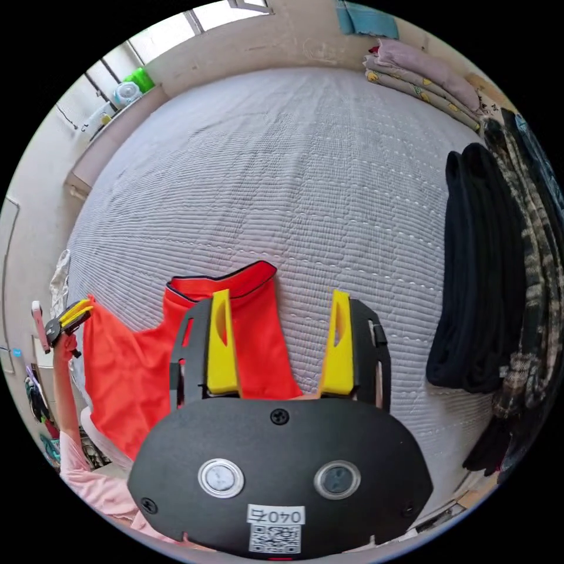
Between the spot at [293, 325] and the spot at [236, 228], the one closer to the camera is the spot at [293, 325].
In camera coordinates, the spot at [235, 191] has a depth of 247 millimeters.
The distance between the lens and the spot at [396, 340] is 170 millimeters.
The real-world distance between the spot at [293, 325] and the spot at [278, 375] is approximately 63 millimeters.
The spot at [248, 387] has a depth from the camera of 180 millimeters.
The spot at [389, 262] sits 188 millimeters from the camera.
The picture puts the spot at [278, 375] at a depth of 182 millimeters.
